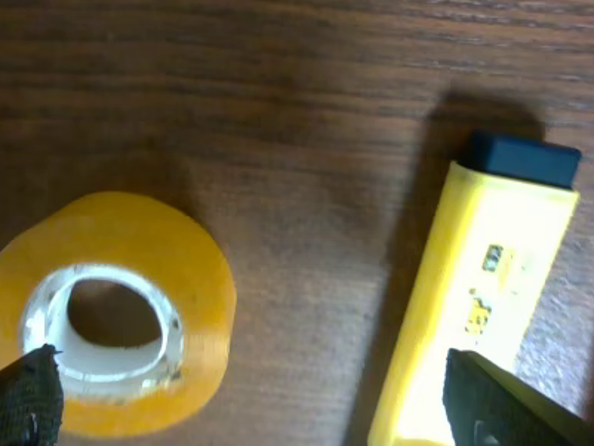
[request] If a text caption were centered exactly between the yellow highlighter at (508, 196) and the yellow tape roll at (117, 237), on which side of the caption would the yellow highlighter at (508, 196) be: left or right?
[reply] right
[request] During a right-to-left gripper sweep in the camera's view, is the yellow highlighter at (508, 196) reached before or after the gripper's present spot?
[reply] before
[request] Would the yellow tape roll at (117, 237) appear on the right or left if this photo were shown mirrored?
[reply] right
